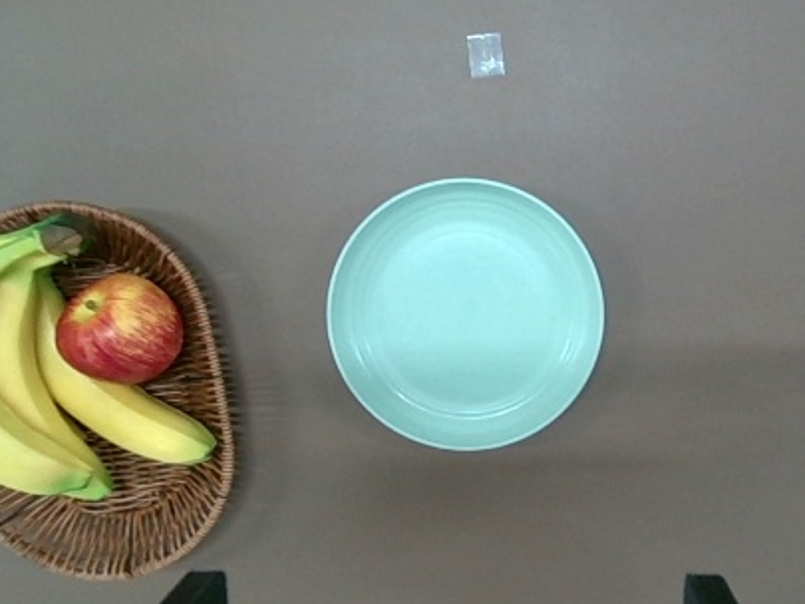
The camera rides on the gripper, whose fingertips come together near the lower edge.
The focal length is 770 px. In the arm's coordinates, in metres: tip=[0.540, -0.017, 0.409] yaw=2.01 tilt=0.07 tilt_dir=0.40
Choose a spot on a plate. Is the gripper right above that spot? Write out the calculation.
Plate: at (362, 322)
Spot straight below the gripper: (494, 295)
Offset right in the image ≈ -0.096 m
Offset up in the image ≈ -0.017 m
Image right, in the arm's axes = (cos(yaw), sin(yaw)) = (cos(2.01), sin(2.01)) = (-0.425, 0.905)
Image up, in the arm's axes = (-sin(yaw), cos(yaw)) = (-0.905, -0.425)
Move = offset right × image right + offset up × image up = -0.096 × (-0.425, 0.905) + (-0.017) × (-0.905, -0.425) = (0.056, -0.080) m
Target = tip + move = (0.540, -0.017) + (0.056, -0.080) = (0.596, -0.097) m
Distance to move = √(0.056² + (-0.080)²) = 0.098 m
Lined up (within 0.02 m)? 0.098 ≥ 0.02, so no
